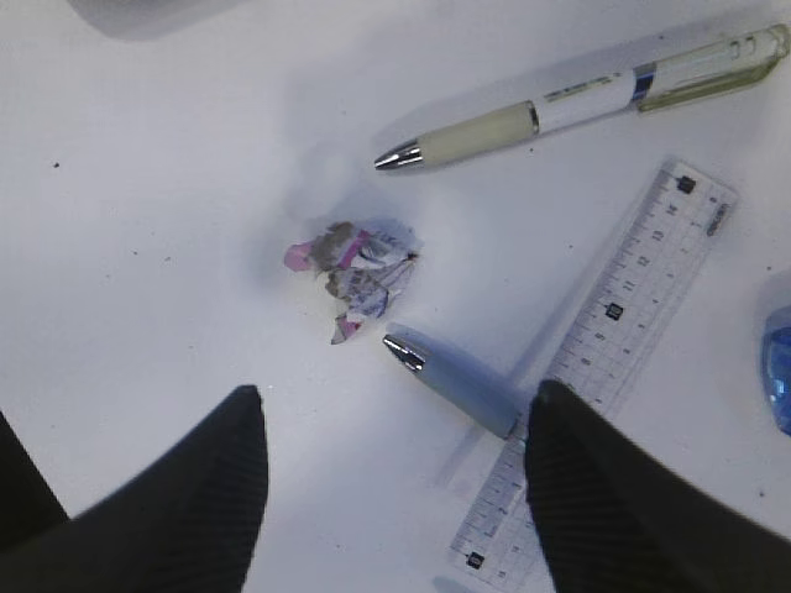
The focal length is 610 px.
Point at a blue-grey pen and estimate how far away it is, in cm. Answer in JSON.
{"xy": [451, 377], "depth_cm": 21.4}
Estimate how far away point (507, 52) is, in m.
0.207
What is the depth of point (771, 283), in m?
0.214
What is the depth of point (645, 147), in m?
0.209
